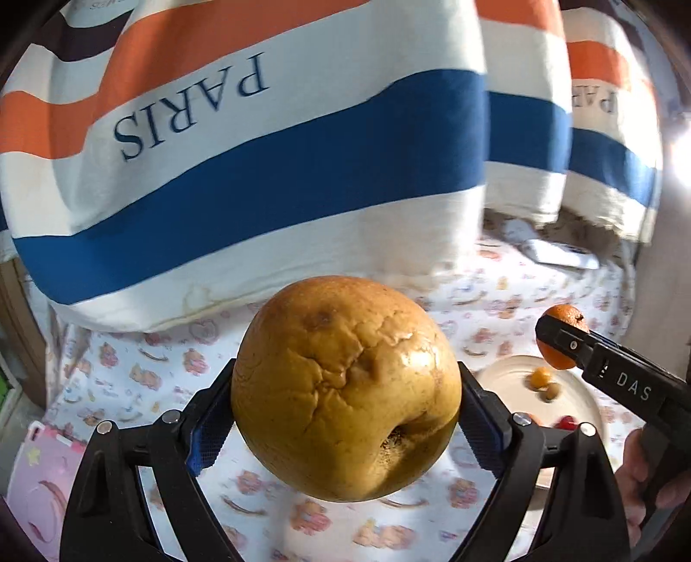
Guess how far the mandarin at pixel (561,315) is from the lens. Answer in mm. Approximately 136 mm.
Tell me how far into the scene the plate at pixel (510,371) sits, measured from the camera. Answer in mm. I'd say 280 mm.
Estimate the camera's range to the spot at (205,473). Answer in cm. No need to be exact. 17 cm from the camera.
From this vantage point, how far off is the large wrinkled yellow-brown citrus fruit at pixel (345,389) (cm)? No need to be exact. Looks like 6 cm.
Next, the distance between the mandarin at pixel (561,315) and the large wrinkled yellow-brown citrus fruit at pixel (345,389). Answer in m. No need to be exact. Around 0.17 m.
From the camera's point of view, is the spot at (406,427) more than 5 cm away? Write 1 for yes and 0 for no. 1
